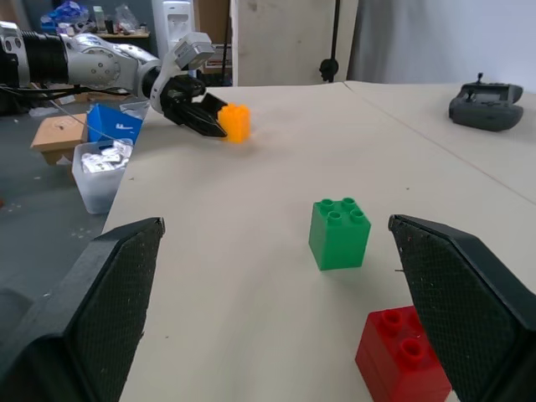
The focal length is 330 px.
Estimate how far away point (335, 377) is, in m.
0.164
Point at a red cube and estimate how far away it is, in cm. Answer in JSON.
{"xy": [400, 368], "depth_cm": 13.2}
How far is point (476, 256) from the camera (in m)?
0.070
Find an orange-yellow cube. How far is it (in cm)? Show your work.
Position in the image: (233, 117)
Edges: (234, 105), (234, 141)
Size in the image = 141 - 105 = 36 px
Physical size ~ 4.6 cm
Distance = focal length * physical size / size in the image = 330 * 4.6 / 36 = 42.2 cm
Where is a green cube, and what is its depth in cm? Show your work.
Position in the image: (339, 232)
Edges: (337, 201), (342, 268)
Size in the image = sqrt((342 - 337)**2 + (268 - 201)**2) = 67 px
Physical size ~ 4.7 cm
Distance = focal length * physical size / size in the image = 330 * 4.7 / 67 = 23.1 cm
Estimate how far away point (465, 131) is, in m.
0.490
